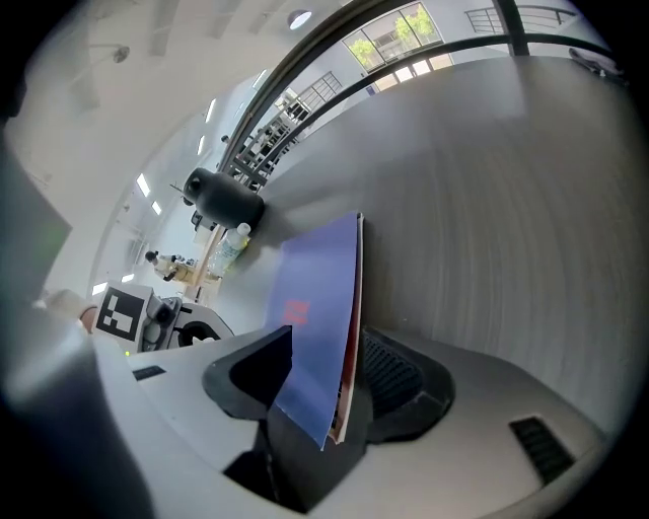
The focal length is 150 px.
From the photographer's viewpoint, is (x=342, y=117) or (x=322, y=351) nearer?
(x=322, y=351)

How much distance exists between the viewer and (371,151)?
0.634ft

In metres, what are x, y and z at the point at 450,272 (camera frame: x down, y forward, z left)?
(0.010, 0.084, -0.083)

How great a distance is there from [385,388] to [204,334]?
0.22m

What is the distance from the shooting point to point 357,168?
0.20m

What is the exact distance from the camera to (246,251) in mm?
362

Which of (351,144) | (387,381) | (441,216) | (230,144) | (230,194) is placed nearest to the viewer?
(387,381)

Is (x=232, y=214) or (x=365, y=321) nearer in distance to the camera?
(x=365, y=321)

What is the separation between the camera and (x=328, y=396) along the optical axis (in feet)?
0.32

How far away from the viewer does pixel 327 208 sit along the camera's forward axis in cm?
20.7

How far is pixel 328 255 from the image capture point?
0.16 m

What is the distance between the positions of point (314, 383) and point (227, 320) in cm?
29.0

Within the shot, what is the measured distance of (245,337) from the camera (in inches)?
2.72

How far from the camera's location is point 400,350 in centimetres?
6.2

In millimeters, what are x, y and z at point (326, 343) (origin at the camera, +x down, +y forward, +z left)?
(73, 120, -1)

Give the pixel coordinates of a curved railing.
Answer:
[287, 68]

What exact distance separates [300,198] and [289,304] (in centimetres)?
19.7

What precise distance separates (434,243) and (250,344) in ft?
0.43
